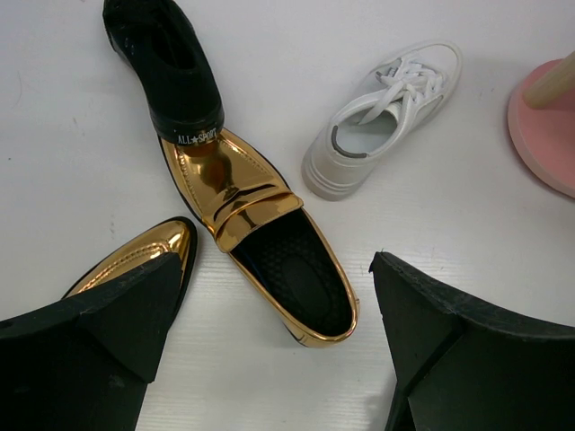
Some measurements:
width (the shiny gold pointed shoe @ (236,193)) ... 0.078 meters
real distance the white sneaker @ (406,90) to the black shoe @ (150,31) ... 0.240 meters
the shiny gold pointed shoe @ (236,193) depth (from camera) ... 0.320 meters
